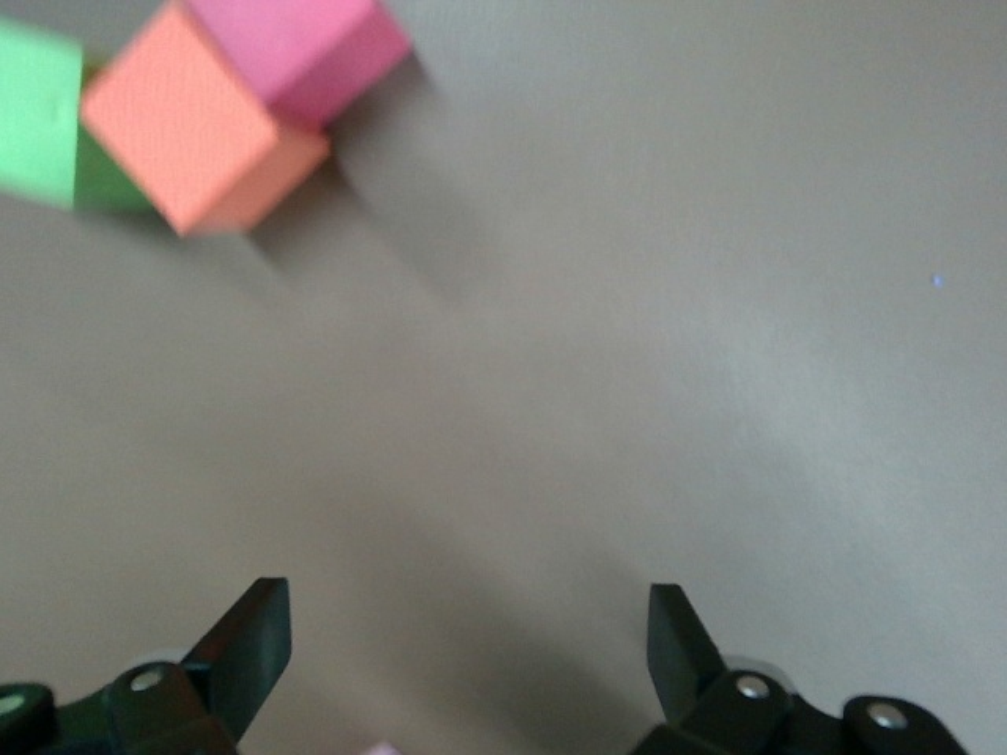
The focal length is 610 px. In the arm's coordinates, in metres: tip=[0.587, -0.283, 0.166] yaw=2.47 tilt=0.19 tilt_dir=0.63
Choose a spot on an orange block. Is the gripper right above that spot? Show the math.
Orange block: at (197, 132)
Where the gripper would land: (504, 415)
Error right in the image ≈ -0.115 m
Error up in the image ≈ 0.138 m
Image right, in the arm's axes = (cos(yaw), sin(yaw)) = (cos(2.47), sin(2.47)) = (-0.783, 0.622)
Image up, in the arm's axes = (-sin(yaw), cos(yaw)) = (-0.622, -0.783)
Move = error right × image right + error up × image up = -0.115 × (-0.783, 0.622) + 0.138 × (-0.622, -0.783) = (0.004, -0.180) m
Goal = tip + move = (0.587, -0.283) + (0.004, -0.180) = (0.591, -0.463) m
Distance to move = √(0.004² + (-0.180)²) = 0.180 m
Lined up (within 0.02 m)? 0.180 ≥ 0.02, so no
